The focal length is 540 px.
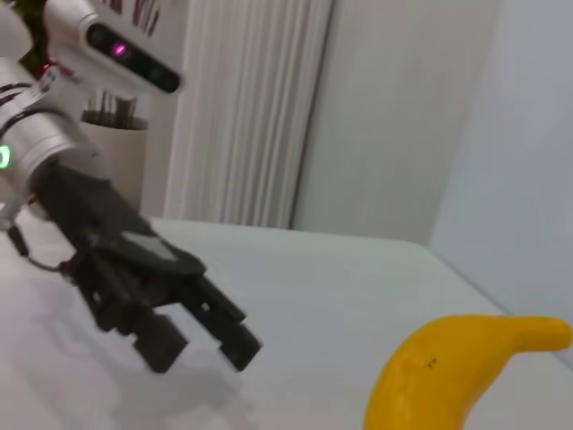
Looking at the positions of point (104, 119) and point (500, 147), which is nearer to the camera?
point (500, 147)

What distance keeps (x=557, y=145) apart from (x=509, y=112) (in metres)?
0.085

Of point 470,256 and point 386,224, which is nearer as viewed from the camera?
point 470,256

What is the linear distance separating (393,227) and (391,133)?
198mm

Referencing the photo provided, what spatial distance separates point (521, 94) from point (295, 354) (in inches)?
14.91

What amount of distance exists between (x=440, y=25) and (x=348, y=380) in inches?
30.85

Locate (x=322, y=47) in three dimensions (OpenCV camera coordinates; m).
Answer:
(0.087, -0.474, 1.534)

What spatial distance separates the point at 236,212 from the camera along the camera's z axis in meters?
1.693

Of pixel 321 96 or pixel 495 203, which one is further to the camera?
pixel 321 96

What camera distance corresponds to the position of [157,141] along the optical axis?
168.0 centimetres

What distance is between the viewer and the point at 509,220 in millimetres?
587

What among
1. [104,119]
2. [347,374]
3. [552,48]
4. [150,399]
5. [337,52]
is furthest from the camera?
[104,119]

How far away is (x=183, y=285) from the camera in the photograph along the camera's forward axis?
31.9 centimetres

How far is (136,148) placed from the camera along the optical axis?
191.9 centimetres

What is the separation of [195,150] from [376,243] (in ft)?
3.279

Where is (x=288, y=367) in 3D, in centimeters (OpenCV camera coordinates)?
(-0.2, 11.3, 40.5)

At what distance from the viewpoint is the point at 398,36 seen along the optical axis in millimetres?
1137

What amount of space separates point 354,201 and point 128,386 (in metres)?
0.973

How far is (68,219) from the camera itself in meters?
0.320

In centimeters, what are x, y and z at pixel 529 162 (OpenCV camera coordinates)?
(24.7, -5.6, 56.8)

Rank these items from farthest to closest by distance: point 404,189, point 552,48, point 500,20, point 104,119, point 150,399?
point 104,119 → point 404,189 → point 500,20 → point 552,48 → point 150,399

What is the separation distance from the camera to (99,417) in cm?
32.3

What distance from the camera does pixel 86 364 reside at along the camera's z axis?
36.6 centimetres
